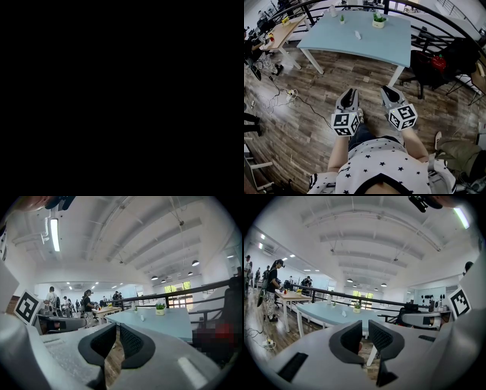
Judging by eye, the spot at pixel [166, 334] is 0.3 m from the camera.
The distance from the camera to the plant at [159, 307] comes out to 0.7 m.
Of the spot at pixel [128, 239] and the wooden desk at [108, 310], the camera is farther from the spot at pixel [128, 239].
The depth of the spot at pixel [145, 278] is 5.6 m.
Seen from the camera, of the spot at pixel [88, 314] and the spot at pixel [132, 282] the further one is the spot at pixel [132, 282].
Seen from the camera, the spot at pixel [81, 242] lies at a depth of 1.9 m.
